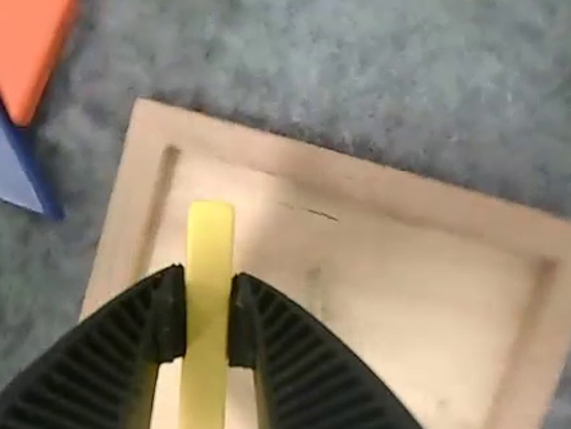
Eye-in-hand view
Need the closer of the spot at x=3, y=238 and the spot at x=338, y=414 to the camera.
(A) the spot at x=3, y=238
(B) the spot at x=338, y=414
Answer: (B) the spot at x=338, y=414
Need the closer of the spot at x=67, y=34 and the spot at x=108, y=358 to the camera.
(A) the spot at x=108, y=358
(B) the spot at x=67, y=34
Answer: (A) the spot at x=108, y=358
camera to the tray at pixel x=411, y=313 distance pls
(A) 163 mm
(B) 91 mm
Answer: (A) 163 mm
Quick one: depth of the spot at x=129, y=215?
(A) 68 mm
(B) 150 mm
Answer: (B) 150 mm
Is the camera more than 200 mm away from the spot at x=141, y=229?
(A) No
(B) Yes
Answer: (A) No
